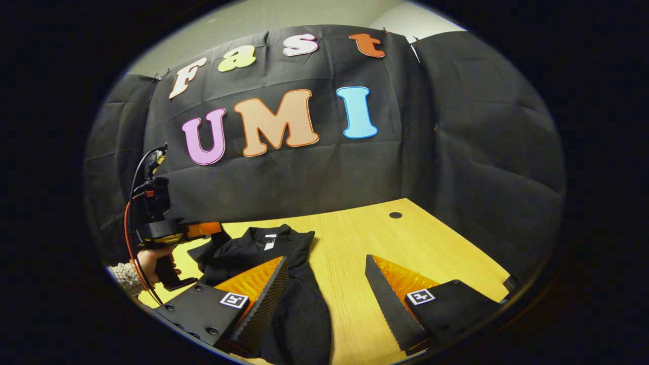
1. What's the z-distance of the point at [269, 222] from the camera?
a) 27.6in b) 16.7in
a) 27.6in
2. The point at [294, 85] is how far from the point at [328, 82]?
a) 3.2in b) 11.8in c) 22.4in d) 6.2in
d) 6.2in
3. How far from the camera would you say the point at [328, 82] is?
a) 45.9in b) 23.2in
b) 23.2in
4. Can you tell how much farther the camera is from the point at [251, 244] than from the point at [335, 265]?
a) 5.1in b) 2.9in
a) 5.1in
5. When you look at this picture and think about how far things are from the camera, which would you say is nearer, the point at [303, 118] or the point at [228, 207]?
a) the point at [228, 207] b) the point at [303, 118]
b) the point at [303, 118]
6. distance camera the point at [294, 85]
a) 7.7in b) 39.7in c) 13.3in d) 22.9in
d) 22.9in
